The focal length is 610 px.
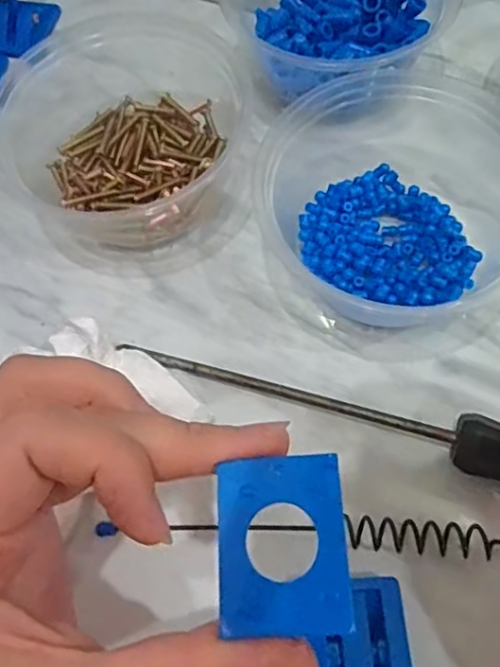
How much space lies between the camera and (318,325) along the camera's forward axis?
0.913ft

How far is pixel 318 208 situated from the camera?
0.286 m

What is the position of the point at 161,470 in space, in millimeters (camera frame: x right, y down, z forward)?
(-23, 35, 165)

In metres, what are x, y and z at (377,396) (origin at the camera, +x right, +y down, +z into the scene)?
(0.055, 0.026, 0.264)

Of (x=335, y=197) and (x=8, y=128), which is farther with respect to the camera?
(x=8, y=128)

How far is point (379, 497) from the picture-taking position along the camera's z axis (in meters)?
0.248

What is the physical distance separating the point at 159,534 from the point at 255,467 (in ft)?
0.094

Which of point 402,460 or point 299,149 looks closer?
point 402,460

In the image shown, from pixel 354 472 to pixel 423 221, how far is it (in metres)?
0.119

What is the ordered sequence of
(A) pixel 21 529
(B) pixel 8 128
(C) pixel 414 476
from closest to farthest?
1. (A) pixel 21 529
2. (C) pixel 414 476
3. (B) pixel 8 128

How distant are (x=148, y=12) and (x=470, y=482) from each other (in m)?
0.324

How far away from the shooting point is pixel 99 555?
25.0 cm

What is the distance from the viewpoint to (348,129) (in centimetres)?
31.6

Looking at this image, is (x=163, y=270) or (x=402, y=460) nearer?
(x=402, y=460)

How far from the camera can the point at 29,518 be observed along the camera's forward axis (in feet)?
0.523

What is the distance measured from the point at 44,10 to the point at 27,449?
31.4 cm

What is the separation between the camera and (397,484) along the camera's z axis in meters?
0.251

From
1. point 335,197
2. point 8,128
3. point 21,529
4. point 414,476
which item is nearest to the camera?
point 21,529

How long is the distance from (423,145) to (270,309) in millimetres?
126

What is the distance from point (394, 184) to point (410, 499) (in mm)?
144

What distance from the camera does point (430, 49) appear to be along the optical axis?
33.5 cm

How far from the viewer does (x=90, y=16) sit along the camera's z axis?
36.1 centimetres

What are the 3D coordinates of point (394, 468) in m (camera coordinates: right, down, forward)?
(0.059, 0.054, 0.254)
